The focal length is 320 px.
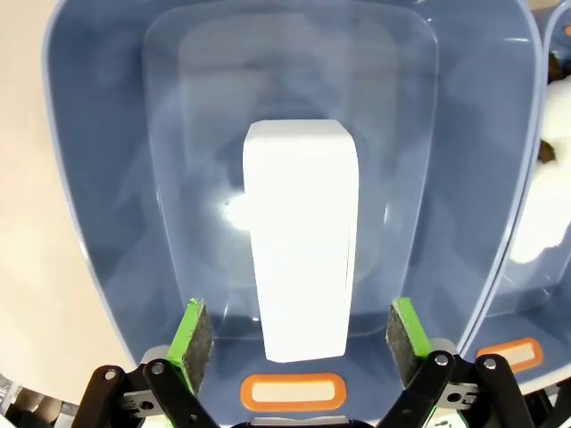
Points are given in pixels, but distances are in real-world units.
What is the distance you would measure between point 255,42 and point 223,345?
0.774 ft

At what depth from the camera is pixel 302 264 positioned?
0.159 m

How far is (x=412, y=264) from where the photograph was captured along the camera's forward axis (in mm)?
233

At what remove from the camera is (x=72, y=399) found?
0.380 metres

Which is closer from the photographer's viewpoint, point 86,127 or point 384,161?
point 86,127

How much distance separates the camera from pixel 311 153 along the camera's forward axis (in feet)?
0.434

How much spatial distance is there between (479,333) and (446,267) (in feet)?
0.417

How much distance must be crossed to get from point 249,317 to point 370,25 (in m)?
0.236

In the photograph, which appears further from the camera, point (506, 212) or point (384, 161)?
point (384, 161)

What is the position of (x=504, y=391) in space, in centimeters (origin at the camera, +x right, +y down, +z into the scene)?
(6.6, 5.0, 7.6)

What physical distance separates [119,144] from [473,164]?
0.192 metres

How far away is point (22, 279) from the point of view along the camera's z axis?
26.8 cm

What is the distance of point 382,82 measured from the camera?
0.579 feet

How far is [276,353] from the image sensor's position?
0.189 metres

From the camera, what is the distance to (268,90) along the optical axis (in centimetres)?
17.8

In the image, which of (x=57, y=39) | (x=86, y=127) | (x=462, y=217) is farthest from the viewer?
(x=462, y=217)

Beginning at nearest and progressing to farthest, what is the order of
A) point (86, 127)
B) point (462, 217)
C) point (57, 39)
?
point (57, 39), point (86, 127), point (462, 217)

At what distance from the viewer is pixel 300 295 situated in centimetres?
16.8

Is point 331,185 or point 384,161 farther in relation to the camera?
point 384,161

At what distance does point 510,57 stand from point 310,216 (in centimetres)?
12.1

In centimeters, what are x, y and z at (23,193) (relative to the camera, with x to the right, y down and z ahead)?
(-24.7, -3.4, 22.2)

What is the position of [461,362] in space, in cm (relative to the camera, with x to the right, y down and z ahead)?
(6.0, 4.7, 9.6)

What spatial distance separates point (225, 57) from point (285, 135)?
0.076 meters
